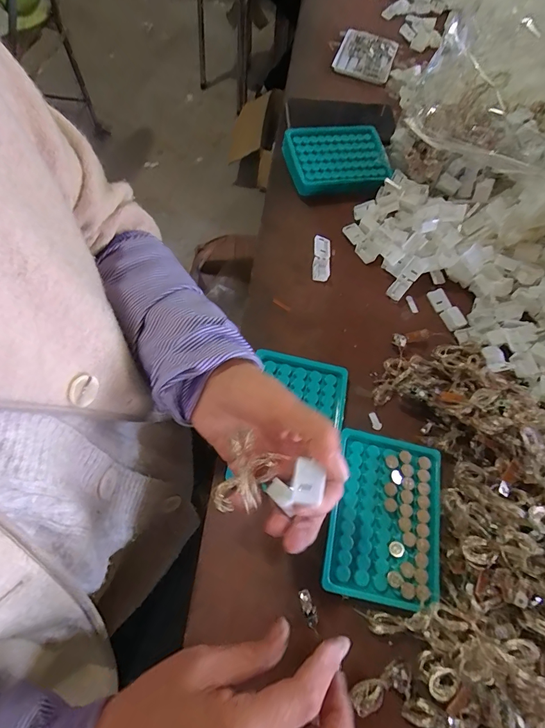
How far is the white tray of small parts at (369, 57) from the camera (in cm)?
64.9
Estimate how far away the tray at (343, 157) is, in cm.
50.5
